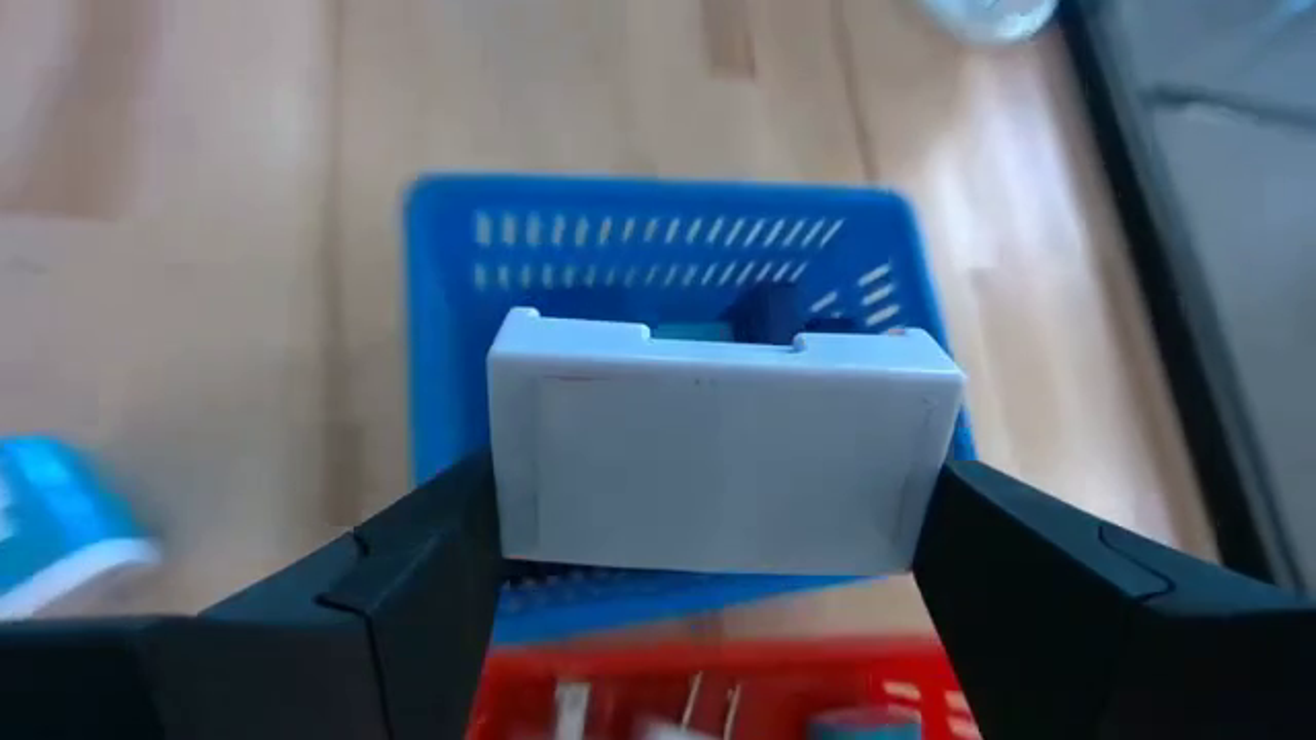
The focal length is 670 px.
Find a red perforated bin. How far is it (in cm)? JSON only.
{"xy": [916, 681], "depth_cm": 19.9}
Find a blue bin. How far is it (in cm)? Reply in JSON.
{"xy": [587, 247], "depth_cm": 20.5}
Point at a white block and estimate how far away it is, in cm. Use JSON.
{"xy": [702, 455], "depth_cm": 8.9}
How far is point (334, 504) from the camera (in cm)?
19.7
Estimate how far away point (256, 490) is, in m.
0.19
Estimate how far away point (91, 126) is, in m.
0.21
